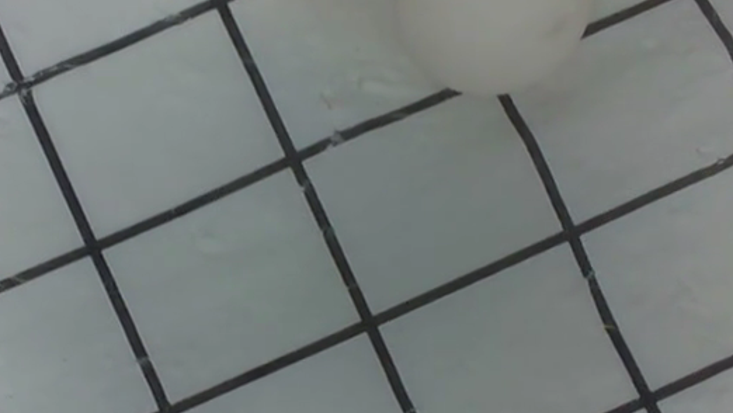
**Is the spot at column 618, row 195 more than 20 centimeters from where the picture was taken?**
Yes

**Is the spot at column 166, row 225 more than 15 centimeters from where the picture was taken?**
Yes

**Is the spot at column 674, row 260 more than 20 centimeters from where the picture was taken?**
Yes

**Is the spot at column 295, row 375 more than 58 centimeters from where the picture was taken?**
No

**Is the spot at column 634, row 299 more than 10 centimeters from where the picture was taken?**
Yes

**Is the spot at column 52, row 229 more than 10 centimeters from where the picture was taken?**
Yes

